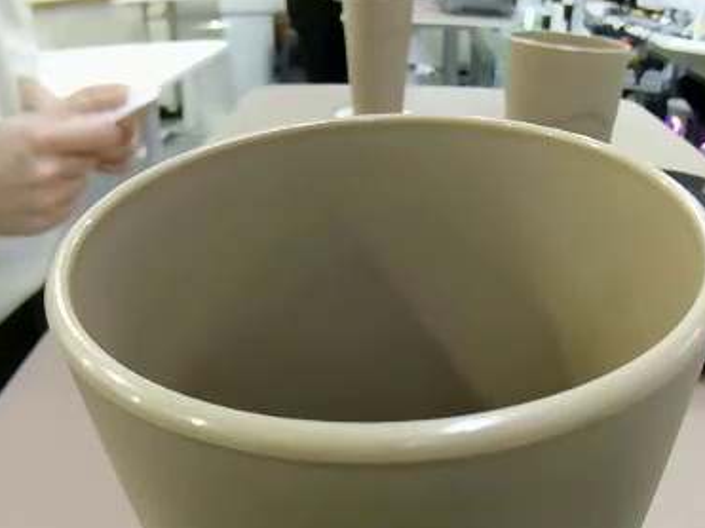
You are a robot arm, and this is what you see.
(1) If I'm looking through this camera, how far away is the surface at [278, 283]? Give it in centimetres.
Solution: That's 12.0 centimetres.
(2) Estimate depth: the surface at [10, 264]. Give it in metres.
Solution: Roughly 0.535 metres from the viewpoint.
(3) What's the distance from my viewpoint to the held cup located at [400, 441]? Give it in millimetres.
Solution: Roughly 53 millimetres from the viewpoint.
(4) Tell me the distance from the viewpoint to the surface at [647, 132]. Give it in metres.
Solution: Close to 0.844 metres.
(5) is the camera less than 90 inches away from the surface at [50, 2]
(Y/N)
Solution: N
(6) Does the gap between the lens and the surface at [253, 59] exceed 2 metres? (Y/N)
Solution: Y
